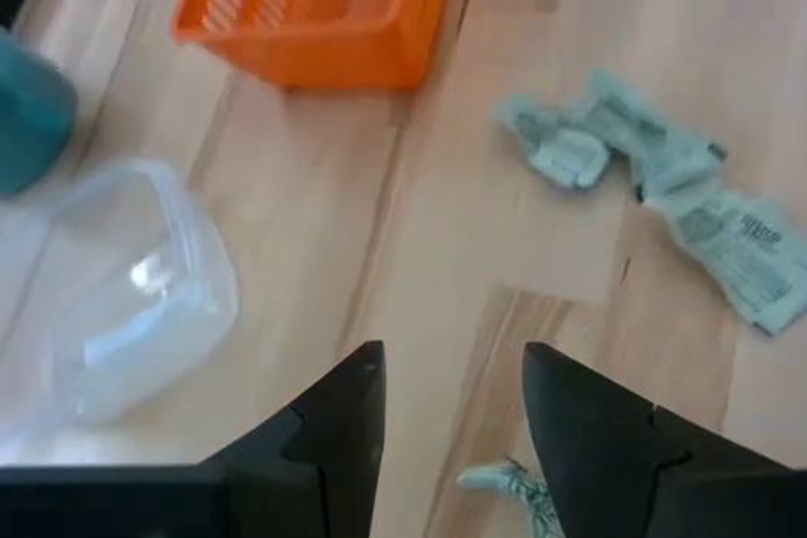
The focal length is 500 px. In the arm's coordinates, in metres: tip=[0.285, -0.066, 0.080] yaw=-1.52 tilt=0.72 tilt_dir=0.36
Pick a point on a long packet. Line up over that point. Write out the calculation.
Long packet: pixel (777, 274)
Spot straight below the gripper: (496, 398)
Offset right in the picture ≈ 0.095 m
Offset up in the picture ≈ 0.036 m
Picture right, in the arm's axes = (cos(yaw), sin(yaw)) = (cos(-1.52), sin(-1.52)) = (0.051, -0.999)
Picture up, in the arm's axes = (-sin(yaw), cos(yaw)) = (0.999, 0.051)
Move = offset right × picture right + offset up × picture up = 0.095 × (0.051, -0.999) + 0.036 × (0.999, 0.051) = (0.041, -0.093) m
Goal = tip + move = (0.285, -0.066) + (0.041, -0.093) = (0.326, -0.159) m
Length of the move = √(0.041² + (-0.093)²) = 0.102 m
Lined up before the move (within 0.02 m)? 0.102 ≥ 0.02, so no
